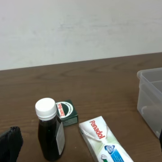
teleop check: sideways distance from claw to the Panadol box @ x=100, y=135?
right by 2.2 cm

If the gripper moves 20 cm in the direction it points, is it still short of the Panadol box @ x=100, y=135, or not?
no

